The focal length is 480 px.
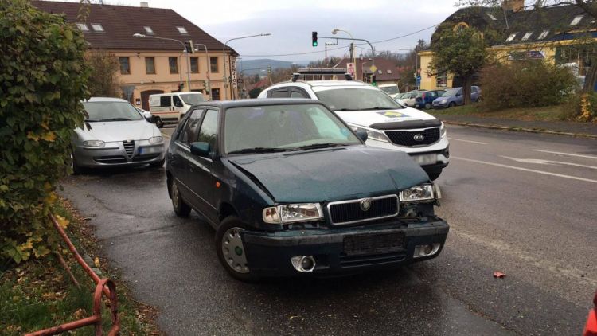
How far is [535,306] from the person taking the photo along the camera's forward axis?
12.1 ft

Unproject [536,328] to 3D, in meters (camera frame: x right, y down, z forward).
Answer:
(1.65, 1.11, 3.35)

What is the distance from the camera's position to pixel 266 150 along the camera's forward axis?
473 cm

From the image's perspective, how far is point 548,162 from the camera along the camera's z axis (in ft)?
33.9

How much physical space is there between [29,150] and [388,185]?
2.96 m

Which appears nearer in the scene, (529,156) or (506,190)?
(506,190)

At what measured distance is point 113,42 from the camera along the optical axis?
4984 cm

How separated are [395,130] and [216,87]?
52162 millimetres

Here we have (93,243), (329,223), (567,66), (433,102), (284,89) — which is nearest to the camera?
(329,223)

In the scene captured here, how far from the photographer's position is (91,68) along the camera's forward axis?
4.41 meters

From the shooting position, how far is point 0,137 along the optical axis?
3.88 metres

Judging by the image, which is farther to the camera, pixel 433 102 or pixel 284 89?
pixel 433 102

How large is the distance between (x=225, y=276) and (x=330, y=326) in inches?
53.9

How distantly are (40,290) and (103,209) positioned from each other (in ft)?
12.1

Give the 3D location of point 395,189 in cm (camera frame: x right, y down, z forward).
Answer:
(78, 17, 388)

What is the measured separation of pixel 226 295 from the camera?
13.3 ft

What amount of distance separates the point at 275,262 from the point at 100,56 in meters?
34.7

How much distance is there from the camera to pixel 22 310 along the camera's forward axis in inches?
133

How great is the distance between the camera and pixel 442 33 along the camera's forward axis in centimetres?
2964

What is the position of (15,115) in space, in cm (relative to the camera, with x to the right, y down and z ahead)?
(-230, -42, 393)

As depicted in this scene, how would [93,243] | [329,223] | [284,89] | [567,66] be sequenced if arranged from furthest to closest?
[567,66], [284,89], [93,243], [329,223]

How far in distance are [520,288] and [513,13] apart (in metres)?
19.6

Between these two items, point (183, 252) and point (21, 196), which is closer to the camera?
point (21, 196)
